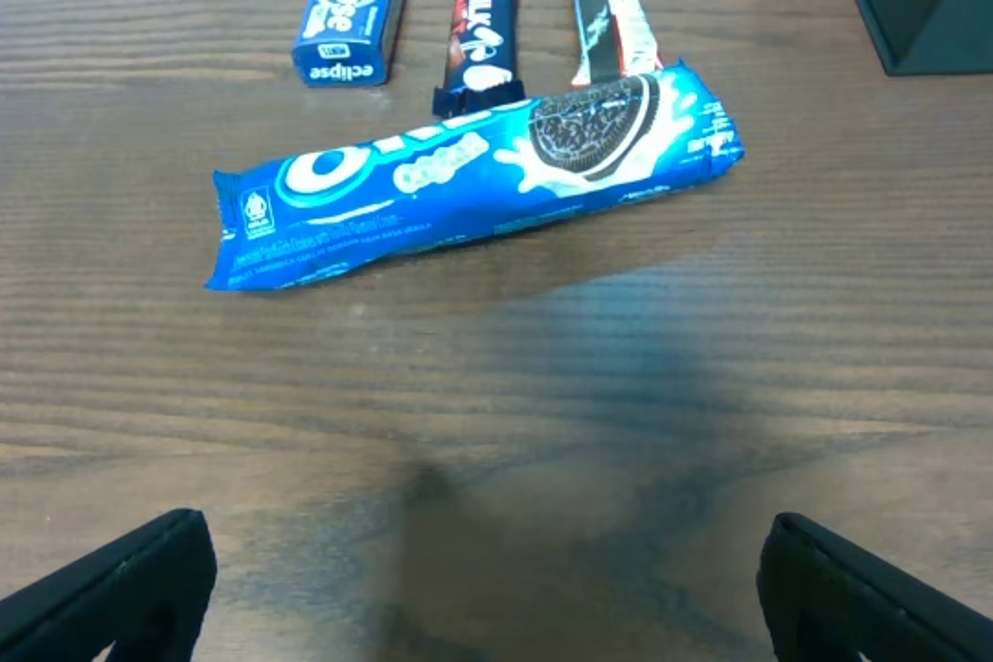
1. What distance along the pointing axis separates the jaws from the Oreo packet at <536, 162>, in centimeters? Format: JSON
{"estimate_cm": 12.7}
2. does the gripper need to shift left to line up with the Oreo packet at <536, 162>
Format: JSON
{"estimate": false}
